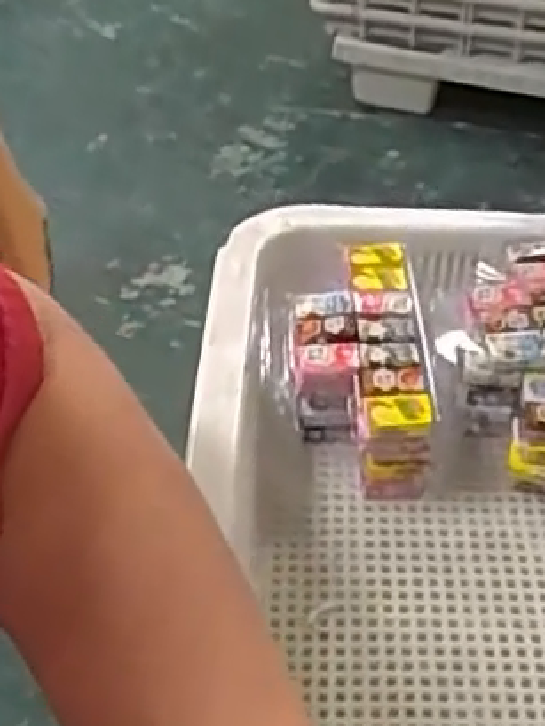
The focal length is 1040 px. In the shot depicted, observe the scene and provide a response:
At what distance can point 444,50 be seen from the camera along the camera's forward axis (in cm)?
193.5

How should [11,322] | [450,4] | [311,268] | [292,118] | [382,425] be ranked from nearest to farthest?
[11,322] → [382,425] → [311,268] → [450,4] → [292,118]

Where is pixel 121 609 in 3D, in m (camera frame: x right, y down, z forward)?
(-0.042, 0.070, 0.299)

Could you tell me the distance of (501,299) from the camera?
472 mm

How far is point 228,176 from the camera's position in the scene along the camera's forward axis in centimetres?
201.8

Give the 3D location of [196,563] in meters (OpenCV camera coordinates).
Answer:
(-0.022, 0.059, 0.307)

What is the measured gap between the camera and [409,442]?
0.42m

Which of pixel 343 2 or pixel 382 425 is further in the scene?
pixel 343 2

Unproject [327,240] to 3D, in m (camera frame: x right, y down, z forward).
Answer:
(0.027, -0.060, 0.509)

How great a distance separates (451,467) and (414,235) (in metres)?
0.12

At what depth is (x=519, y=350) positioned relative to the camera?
44.7 centimetres

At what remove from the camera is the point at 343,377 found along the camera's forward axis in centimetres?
43.7

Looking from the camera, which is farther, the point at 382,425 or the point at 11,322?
the point at 382,425

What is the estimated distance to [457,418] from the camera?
1.533 ft

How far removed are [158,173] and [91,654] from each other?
5.618ft

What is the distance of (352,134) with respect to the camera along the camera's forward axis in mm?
2081

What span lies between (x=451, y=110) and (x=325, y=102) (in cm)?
25.3

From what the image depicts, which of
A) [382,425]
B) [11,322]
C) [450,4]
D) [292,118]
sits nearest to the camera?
[11,322]

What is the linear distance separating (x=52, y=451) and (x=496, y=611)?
19.3 centimetres

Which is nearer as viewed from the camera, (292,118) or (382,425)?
(382,425)

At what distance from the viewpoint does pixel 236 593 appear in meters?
0.30

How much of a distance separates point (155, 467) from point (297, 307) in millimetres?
164
